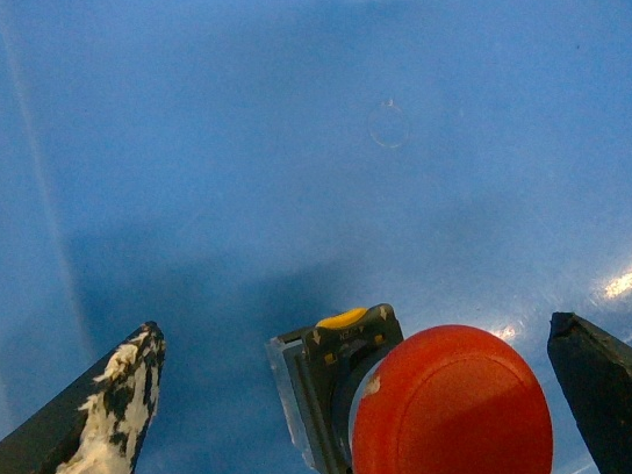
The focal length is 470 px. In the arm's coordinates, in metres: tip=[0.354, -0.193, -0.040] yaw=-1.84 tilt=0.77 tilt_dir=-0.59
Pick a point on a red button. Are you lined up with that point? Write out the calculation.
Red button: at (453, 422)
Spot straight below the gripper: (360, 339)
Error right in the image ≈ 0.004 m
Error up in the image ≈ -0.012 m
Image right, in the arm's axes = (cos(yaw), sin(yaw)) = (cos(-1.84), sin(-1.84)) = (-0.266, -0.964)
Image up, in the arm's axes = (-sin(yaw), cos(yaw)) = (0.964, -0.266)
Move = error right × image right + error up × image up = 0.004 × (-0.266, -0.964) + (-0.012) × (0.964, -0.266) = (-0.013, -0.001) m
Target = tip + move = (0.354, -0.193) + (-0.013, -0.001) = (0.341, -0.194) m
Length of the move = √((-0.013)² + (-0.001)²) = 0.013 m
Lined up (within 0.02 m)? 0.013 < 0.02, so yes
